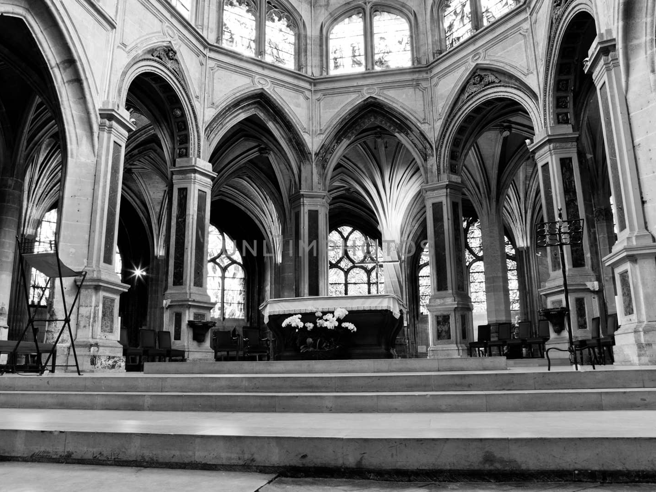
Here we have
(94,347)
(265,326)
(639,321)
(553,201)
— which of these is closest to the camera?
(639,321)

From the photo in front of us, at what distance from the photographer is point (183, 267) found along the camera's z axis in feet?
45.7

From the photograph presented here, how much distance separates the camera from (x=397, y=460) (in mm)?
2550

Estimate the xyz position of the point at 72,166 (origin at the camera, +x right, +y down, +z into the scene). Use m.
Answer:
(-4.74, -1.47, 10.36)

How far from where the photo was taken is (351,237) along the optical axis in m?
28.6

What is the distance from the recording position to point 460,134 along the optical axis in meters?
16.3

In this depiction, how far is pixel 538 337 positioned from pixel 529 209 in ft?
38.2

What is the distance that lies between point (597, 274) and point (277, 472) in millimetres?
11204

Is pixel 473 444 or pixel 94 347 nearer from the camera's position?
pixel 473 444

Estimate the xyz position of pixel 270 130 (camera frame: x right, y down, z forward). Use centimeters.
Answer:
(-172, -347, 1681)

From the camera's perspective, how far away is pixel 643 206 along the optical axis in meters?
8.12

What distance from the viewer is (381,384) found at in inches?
203

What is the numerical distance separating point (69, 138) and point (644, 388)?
996cm

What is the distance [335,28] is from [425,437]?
17628 mm

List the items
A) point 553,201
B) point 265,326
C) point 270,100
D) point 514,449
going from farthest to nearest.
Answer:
point 265,326, point 270,100, point 553,201, point 514,449

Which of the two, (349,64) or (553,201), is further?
(349,64)

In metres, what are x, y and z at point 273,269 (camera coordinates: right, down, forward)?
(-2.45, 1.05, 25.13)

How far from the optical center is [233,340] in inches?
681

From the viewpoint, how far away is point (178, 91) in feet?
46.1

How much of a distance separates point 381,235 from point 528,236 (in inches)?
235

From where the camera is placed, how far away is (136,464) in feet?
9.27

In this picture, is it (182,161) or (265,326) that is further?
(265,326)

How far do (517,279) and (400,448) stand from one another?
2239 centimetres
